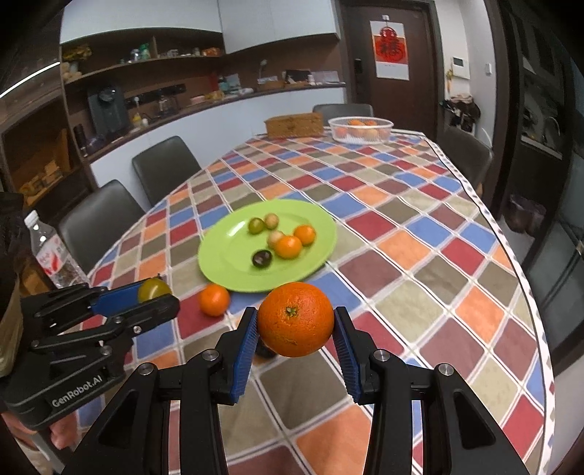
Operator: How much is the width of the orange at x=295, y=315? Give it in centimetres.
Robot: Best guess: 3.9 centimetres.
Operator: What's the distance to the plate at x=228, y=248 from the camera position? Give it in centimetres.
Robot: Approximately 36.4 centimetres.
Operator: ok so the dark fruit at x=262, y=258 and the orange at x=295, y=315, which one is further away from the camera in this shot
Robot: It would be the dark fruit.
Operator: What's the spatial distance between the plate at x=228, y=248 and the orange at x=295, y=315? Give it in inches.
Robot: Estimated: 11.3 inches.
